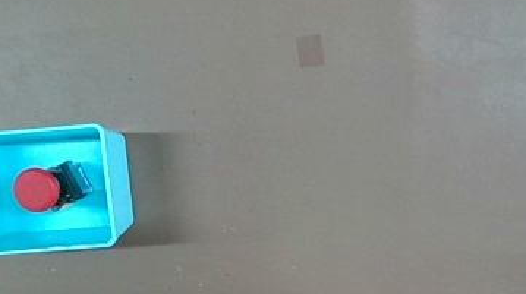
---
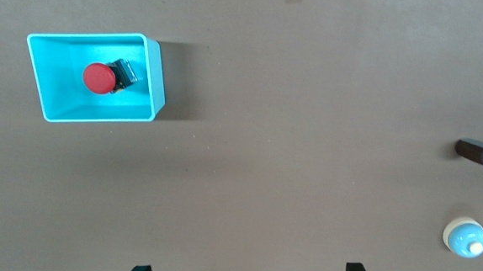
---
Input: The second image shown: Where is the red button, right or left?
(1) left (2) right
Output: 1
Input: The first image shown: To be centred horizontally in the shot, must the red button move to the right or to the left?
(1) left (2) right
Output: 2
